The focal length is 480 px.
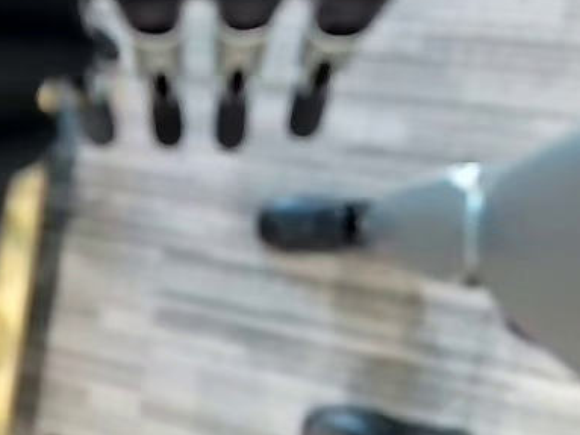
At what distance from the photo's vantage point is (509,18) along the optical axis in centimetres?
56.3

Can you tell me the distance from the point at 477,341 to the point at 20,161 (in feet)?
1.863

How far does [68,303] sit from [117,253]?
9.6 centimetres

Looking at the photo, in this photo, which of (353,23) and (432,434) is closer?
(353,23)

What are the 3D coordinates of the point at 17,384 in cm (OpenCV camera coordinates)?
(-36.5, 22.5, 59.5)

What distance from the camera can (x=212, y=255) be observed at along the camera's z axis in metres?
0.580

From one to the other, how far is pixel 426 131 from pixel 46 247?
19.37 inches

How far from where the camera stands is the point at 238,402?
57.8 centimetres

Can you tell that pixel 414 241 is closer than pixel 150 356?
Yes

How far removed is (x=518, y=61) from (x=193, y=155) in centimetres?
37.4

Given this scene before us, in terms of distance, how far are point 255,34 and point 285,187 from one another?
0.454m

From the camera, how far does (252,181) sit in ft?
1.899

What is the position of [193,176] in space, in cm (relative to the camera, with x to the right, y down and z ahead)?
(-12.0, -5.1, 58.2)

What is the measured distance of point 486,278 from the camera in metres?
0.185

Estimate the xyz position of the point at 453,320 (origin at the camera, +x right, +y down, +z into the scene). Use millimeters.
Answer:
(179, 115, 568)

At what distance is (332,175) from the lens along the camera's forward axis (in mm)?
574

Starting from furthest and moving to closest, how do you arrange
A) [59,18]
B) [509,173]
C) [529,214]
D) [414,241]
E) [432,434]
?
1. [432,434]
2. [414,241]
3. [509,173]
4. [529,214]
5. [59,18]

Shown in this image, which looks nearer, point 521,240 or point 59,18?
point 59,18

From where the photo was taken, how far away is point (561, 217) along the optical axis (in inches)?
5.16

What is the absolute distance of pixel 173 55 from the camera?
132mm

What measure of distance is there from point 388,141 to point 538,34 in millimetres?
187

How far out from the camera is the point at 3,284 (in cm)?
48.9

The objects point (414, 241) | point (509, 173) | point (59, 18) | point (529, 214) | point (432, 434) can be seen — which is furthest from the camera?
point (432, 434)
